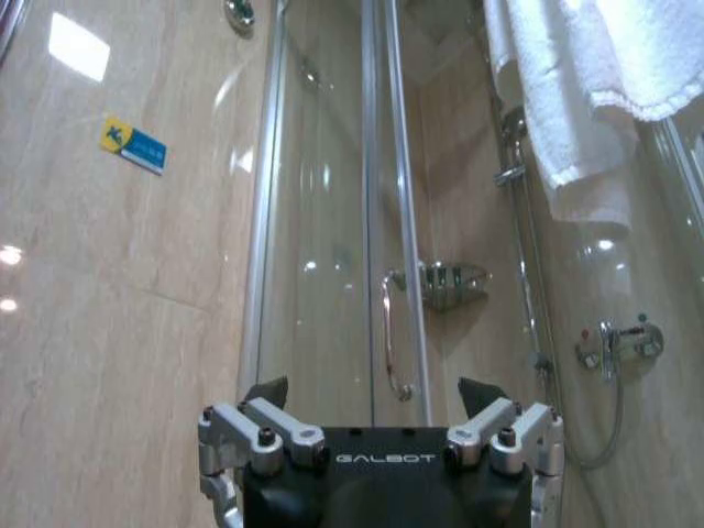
[request] How far do you reckon the spot at pixel 120,155 is from the spot at pixel 171,233?
(A) 8.6 cm
(B) 15.8 cm
[reply] B
[request] Determine the distance from the spot at pixel 592,201 to the spot at pixel 617,317.
(A) 360.8 cm
(B) 218.6 cm
(C) 132.4 cm
(D) 80.2 cm
[reply] D
[request] Range to the spot at pixel 250,92?
(A) 60.7 cm
(B) 108.2 cm
[reply] B
[request] Camera-to-spot at pixel 396,355 range?
(A) 55.5 cm
(B) 83.3 cm
(C) 37.0 cm
(D) 24.6 cm
[reply] A
[request] How far would I have to move to get from the spot at pixel 396,355 to the spot at pixel 250,92 in a straight line?
(A) 44.3 cm
(B) 82.0 cm
[reply] B
[request] Along the viewing direction, how far away is the spot at pixel 120,155?
(A) 448.9 cm
(B) 249.4 cm
(C) 138.5 cm
(D) 76.9 cm
[reply] D
[request] Looking at this photo, what's the depth of the spot at pixel 171,233?
(A) 50.0 cm
(B) 80.5 cm
[reply] B
